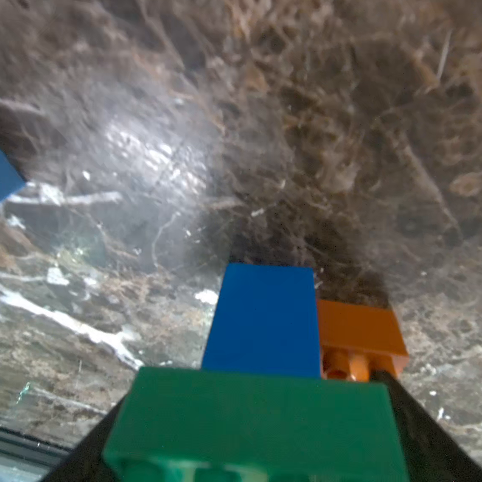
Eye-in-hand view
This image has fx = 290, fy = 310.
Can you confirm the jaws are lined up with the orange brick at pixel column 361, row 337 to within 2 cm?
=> No
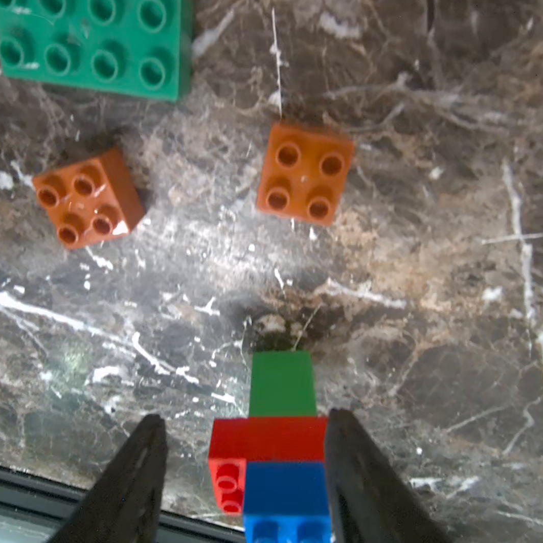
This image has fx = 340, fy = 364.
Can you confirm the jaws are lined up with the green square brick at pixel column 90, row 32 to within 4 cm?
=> No
